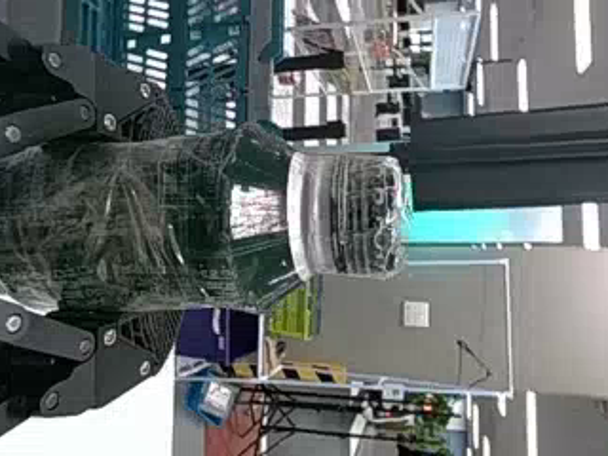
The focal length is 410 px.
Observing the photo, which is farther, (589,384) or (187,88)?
(589,384)

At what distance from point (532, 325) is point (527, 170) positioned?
0.926m

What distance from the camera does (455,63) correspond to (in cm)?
202.1

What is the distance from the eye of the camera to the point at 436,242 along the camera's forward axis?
6.876ft

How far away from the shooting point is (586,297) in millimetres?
1819

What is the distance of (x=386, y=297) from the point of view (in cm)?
211.7

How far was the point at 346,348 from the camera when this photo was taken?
2.149 meters

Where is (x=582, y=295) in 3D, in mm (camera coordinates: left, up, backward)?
(-1295, -315, -1825)

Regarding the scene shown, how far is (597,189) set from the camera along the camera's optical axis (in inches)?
51.22

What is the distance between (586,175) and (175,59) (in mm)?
1318

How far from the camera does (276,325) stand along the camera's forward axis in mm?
1960

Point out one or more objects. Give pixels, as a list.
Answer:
- bottle (160,219)

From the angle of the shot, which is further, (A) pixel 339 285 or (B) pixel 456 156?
(A) pixel 339 285

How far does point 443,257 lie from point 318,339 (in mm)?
785

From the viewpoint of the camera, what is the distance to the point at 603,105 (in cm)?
133.1

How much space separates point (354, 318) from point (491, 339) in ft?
2.235

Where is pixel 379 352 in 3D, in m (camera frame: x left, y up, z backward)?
(-0.388, -0.639, -2.097)

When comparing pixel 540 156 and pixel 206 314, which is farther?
pixel 206 314
